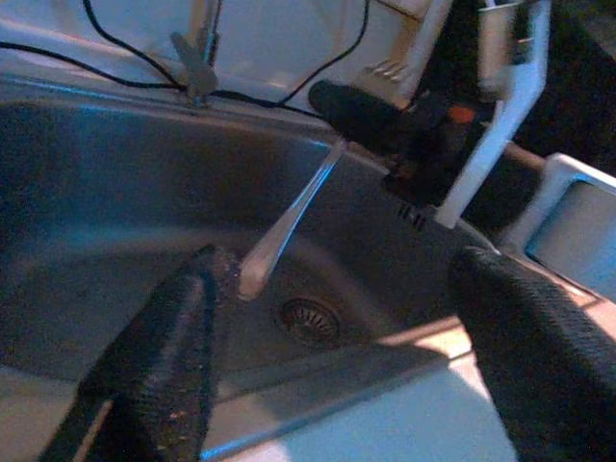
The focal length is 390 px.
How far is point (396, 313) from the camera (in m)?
0.51
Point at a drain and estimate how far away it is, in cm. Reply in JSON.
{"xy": [309, 320], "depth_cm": 50.6}
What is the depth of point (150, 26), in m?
0.44
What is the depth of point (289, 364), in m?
0.18
